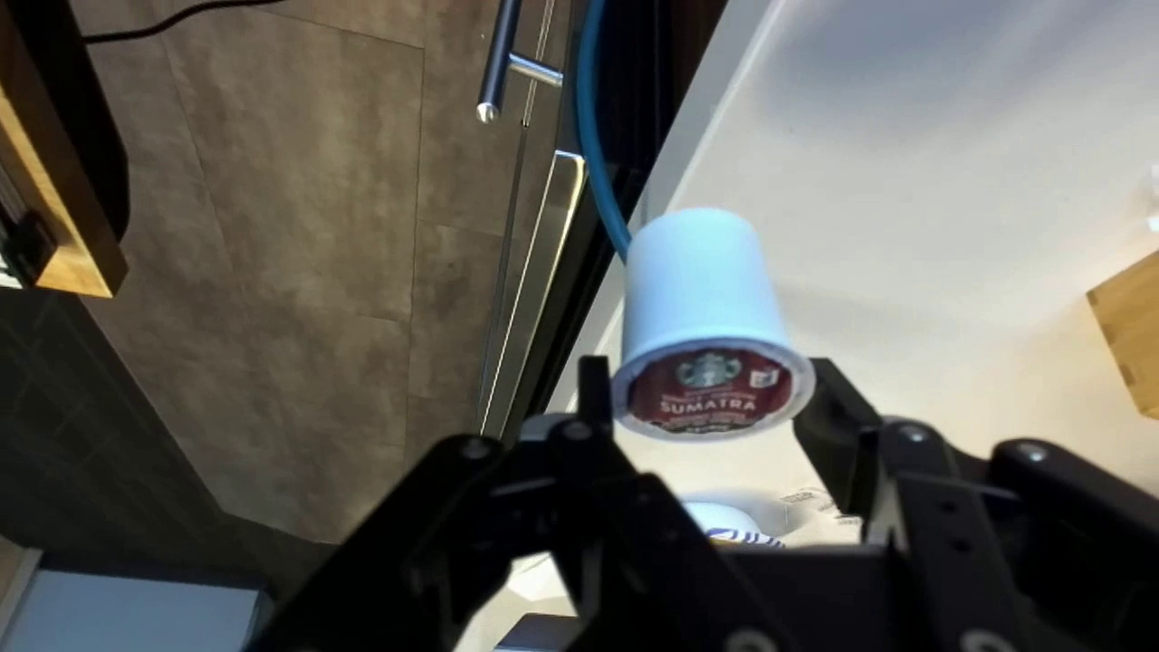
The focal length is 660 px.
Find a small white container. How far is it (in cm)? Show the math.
Position in the image: (713, 381)
Endpoints: (713, 209), (713, 440)
Size in pixels = 440 - 209 = 231 px
Actual size ~ 5.7 cm
Depth = focal length * actual size / size in pixels = 660 * 5.7 / 231 = 16.3 cm
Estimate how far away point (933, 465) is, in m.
0.113
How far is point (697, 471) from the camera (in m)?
0.500
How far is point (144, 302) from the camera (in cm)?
190.4
